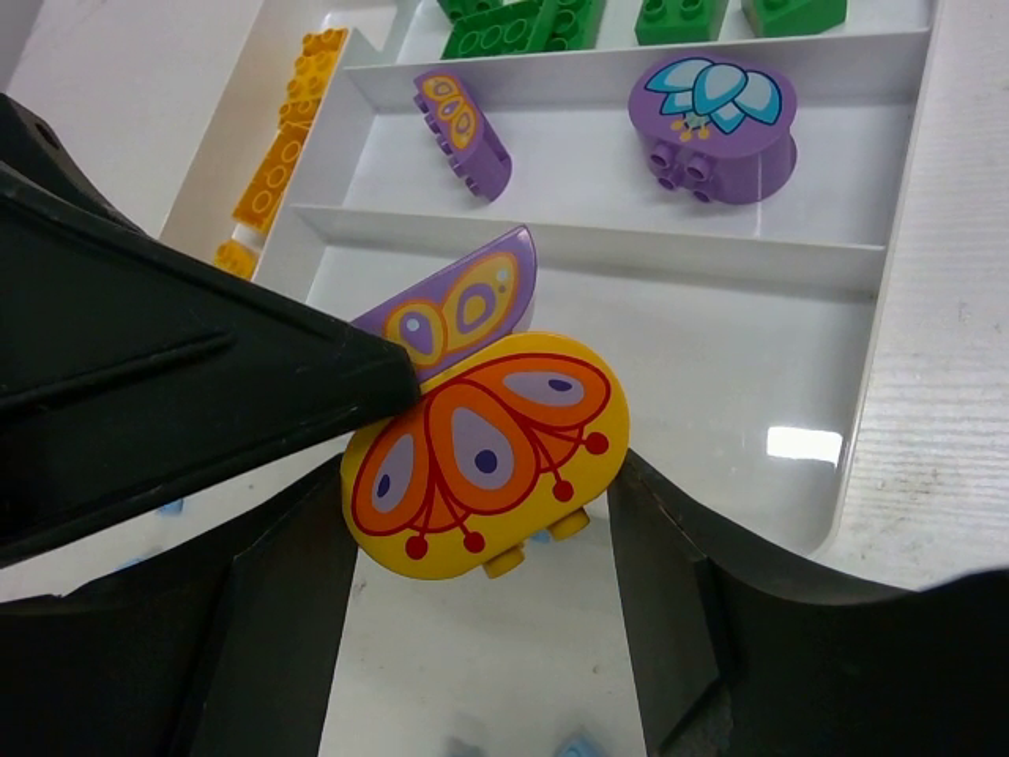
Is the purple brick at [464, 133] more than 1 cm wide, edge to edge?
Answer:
Yes
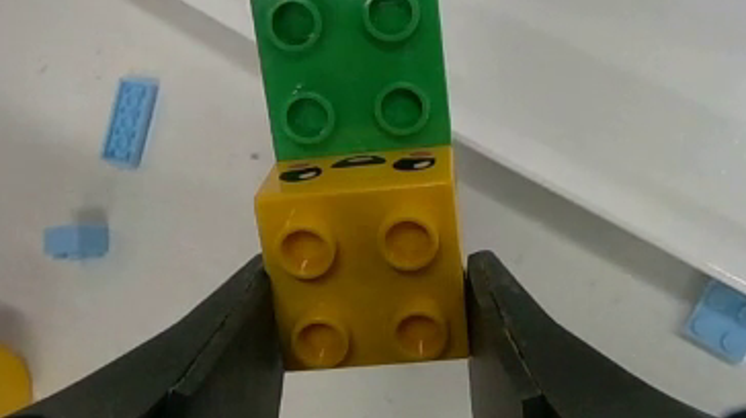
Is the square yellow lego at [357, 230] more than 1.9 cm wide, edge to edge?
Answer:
Yes
